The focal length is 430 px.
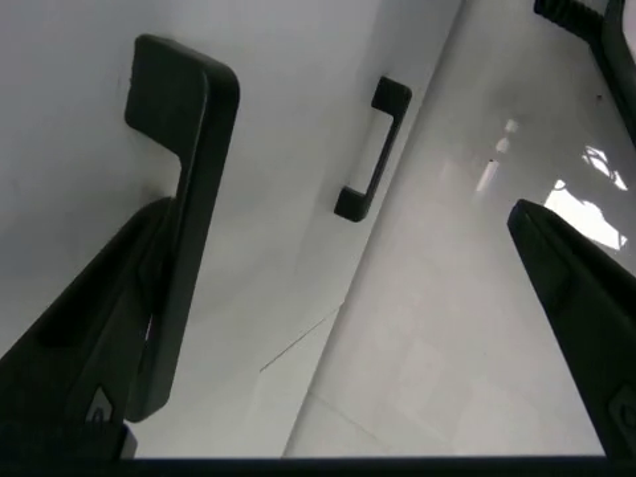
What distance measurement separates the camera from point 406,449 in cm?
52.8

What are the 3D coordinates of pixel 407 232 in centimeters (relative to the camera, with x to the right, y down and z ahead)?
(9.9, -0.6, 47.8)

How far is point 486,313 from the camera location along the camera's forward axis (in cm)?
45.4

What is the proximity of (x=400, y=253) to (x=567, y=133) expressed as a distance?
198mm

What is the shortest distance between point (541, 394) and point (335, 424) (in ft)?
0.842

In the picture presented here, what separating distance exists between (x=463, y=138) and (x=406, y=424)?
0.338 m

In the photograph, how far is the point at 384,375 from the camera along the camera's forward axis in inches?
20.55

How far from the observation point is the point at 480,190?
1.432 ft

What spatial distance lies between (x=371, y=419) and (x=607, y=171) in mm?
379

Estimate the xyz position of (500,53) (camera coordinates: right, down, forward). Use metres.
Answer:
(0.171, -0.173, 0.408)

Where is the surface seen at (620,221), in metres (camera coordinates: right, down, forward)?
(0.272, -0.015, 0.386)

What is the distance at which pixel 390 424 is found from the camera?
0.531 m

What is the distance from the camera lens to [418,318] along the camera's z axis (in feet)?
1.608

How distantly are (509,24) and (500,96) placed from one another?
63 millimetres

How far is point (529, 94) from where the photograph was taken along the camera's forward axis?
40.3 centimetres

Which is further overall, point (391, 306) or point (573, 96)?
point (391, 306)

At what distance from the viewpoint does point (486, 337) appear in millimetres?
458

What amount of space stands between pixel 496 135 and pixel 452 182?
0.197 feet

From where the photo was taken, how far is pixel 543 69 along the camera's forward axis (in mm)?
395
